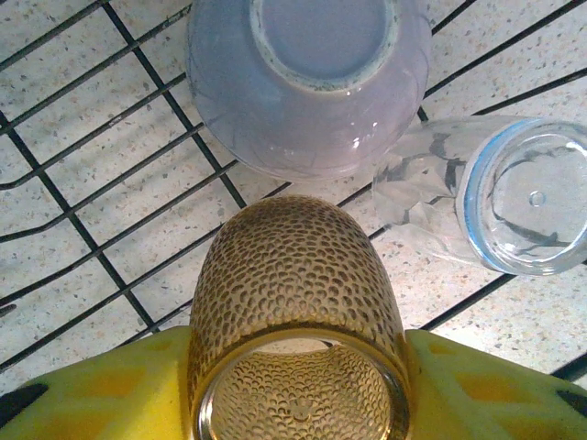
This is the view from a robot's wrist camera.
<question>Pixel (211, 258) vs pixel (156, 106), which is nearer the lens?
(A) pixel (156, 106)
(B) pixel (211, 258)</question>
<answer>B</answer>
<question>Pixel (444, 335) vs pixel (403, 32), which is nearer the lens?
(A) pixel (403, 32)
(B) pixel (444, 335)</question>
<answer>A</answer>
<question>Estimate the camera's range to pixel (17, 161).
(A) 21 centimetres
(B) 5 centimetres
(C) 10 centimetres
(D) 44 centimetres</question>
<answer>A</answer>
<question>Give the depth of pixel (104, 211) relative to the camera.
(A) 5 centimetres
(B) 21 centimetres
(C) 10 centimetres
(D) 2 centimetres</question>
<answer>B</answer>
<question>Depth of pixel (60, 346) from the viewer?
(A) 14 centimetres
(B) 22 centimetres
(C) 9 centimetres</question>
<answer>B</answer>
